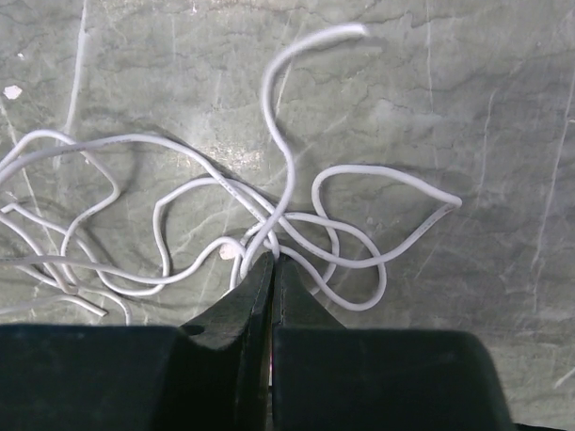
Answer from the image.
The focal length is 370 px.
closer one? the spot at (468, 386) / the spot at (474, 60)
The spot at (468, 386)

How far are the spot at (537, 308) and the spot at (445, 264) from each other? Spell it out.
Four centimetres

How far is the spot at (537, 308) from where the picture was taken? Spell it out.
Fourteen centimetres

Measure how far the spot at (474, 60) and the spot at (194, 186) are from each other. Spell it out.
Eleven centimetres

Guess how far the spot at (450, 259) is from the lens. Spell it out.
Fourteen centimetres

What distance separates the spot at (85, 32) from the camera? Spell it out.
Thirteen centimetres

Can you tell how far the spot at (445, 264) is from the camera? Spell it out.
Fourteen centimetres

